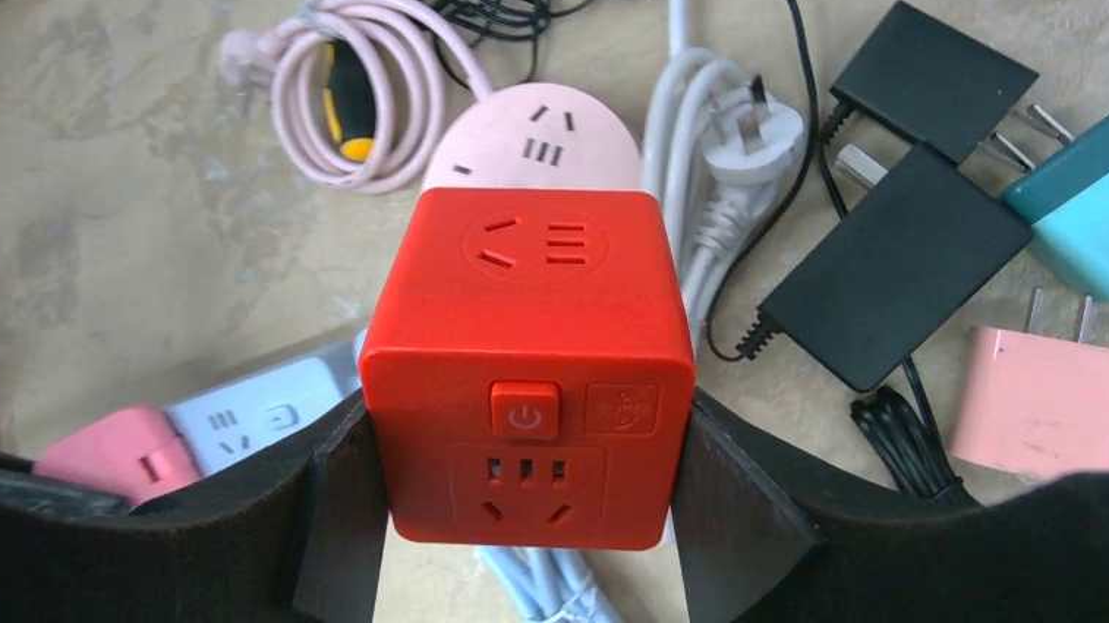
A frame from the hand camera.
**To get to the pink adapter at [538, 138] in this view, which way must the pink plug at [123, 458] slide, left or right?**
right

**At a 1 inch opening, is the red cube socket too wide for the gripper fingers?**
Yes.

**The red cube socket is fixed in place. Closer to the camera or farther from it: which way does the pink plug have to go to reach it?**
closer

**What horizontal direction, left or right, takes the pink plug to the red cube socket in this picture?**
right

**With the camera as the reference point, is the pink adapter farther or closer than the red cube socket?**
farther

